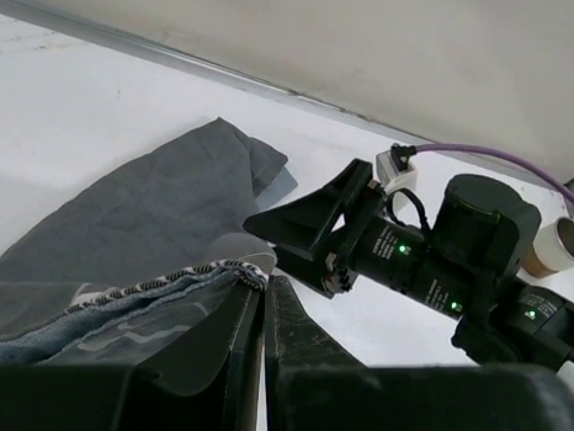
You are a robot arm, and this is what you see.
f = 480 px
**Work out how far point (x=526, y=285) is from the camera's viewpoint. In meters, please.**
roughly 0.387 meters

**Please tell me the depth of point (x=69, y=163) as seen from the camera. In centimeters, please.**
roughly 50.9 centimeters

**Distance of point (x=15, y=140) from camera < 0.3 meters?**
no

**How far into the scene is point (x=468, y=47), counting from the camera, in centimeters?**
roughly 66.3 centimeters

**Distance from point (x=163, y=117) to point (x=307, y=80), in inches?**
roughly 9.1 inches

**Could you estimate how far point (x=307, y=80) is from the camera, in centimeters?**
roughly 71.1 centimeters

